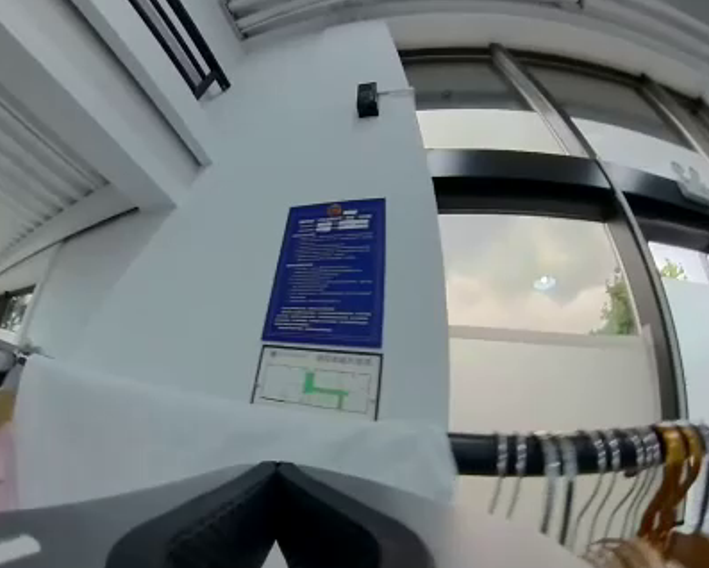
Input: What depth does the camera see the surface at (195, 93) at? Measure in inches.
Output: 55.2 in.
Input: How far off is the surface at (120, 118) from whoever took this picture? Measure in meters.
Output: 0.743 m.
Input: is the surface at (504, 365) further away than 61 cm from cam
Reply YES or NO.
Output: YES.
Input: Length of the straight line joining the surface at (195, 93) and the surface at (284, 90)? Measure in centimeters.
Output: 59.8 cm.
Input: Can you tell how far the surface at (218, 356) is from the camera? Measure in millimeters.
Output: 635 mm.
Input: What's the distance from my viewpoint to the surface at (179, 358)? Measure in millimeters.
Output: 653 mm.
